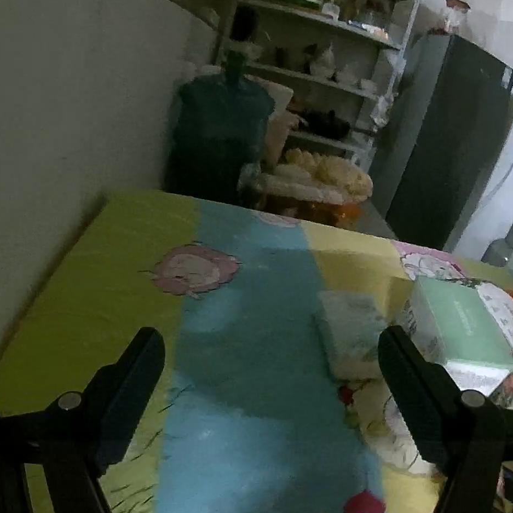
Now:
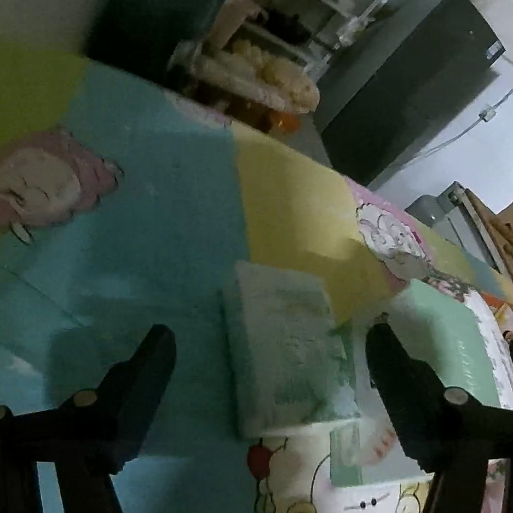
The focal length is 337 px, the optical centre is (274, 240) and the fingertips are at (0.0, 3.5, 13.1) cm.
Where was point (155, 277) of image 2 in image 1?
[273, 308]
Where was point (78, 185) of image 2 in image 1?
[218, 269]
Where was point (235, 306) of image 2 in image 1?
[320, 313]
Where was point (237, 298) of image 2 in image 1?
[321, 308]
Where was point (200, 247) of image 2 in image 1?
[296, 291]
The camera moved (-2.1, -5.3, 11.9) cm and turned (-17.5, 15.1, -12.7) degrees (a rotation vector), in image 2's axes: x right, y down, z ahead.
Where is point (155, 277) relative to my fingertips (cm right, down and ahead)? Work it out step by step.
Same point in image 1: (273, 308)
Lens distortion: small
With the camera's turn undone = (273, 308) rotated by (17.5, -15.1, 12.7) degrees = (179, 193)
Parallax in y = 193 − 277 = -84 px
Pixels from centre = 193 − 240 = -47 px
Depth = (focal length × move down − pixels from centre × move ahead) / parallax = (337 × (-5.3) − (-47) × 11.9) / (-84) = (-1786.1 − (-559.3)) / (-84) = -1226.8 / (-84) = 14.6 cm
Right of the camera ≈ -5.4 cm
Down from the camera ≈ 1.7 cm
From the fingertips = (right, down, depth) − fingertips = (-5.4, 1.7, 14.6) − (0.0, 3.5, 13.1) = (-5.4, -1.8, 1.5) cm
If I closed now, would that point be between the fingertips? no
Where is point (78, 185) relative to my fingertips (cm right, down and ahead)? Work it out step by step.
Same point in image 1: (218, 269)
Lens distortion: too large to triangulate
Depth by eye ≈ 14.7 cm
Right of the camera ≈ -9.8 cm
Down from the camera ≈ -2.8 cm
From the fingertips = (right, down, depth) − fingertips = (-9.8, -2.8, 14.7) − (0.0, 3.5, 13.1) = (-9.8, -6.3, 1.6) cm
If I closed now, would that point be between the fingertips? no
